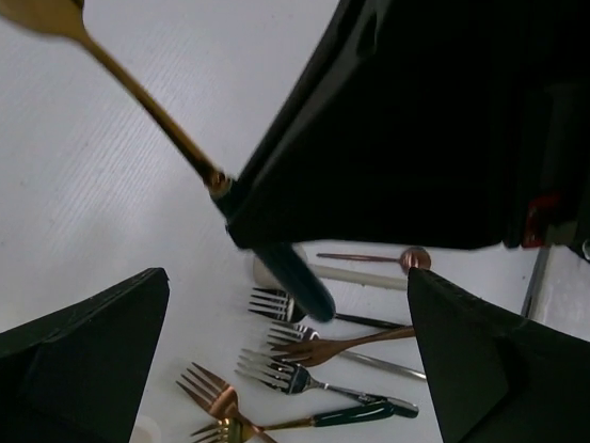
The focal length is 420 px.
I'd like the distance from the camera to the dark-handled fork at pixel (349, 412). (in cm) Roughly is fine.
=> 37 centimeters.
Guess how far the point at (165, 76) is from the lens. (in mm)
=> 356 millimeters.
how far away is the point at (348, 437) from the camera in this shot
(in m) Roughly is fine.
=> 0.37 meters.
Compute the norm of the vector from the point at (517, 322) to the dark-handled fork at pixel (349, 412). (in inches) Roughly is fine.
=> 13 inches.
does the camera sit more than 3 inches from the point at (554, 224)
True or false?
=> True.
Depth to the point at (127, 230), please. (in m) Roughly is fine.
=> 0.33 meters.
